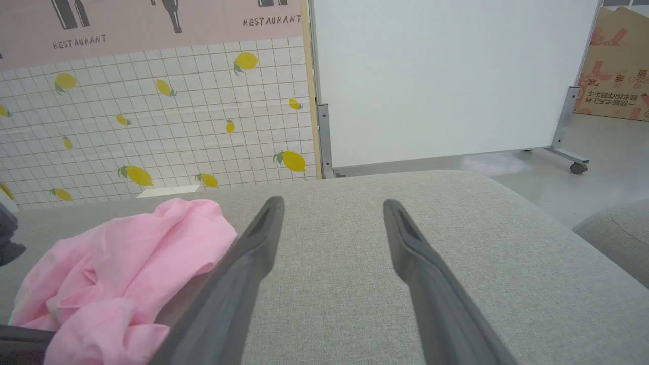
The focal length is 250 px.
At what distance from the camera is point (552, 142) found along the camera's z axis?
1173mm

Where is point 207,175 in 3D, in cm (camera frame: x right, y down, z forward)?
(-45.1, -2.3, 96.5)

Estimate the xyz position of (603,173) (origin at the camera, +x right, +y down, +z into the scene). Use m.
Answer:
(1.200, -0.032, 1.020)

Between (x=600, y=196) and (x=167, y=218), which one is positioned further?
(x=600, y=196)

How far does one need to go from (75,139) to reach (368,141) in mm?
1128

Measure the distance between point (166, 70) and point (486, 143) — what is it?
133.7 cm

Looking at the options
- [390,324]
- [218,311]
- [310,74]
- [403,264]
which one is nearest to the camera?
[218,311]

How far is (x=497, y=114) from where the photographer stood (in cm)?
110.3

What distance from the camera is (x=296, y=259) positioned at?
0.899 ft

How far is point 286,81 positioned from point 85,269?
29.31 inches

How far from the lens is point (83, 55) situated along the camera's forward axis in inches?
29.43

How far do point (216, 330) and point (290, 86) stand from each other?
2.815 ft

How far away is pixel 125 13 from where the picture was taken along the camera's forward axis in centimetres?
71.2

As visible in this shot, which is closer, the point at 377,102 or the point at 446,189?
the point at 446,189

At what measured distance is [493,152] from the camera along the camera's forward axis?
47.79 inches

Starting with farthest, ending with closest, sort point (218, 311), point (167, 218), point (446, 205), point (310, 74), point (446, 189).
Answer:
point (310, 74), point (446, 189), point (446, 205), point (167, 218), point (218, 311)

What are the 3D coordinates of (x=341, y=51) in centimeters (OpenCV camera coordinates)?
(6.7, -49.4, 95.2)

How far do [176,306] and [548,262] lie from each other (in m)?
0.374

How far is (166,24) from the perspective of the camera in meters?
0.735

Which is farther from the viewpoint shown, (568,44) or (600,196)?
(568,44)

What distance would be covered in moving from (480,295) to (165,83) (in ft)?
3.210

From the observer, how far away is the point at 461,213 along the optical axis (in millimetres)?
337

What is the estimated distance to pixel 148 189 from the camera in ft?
3.175
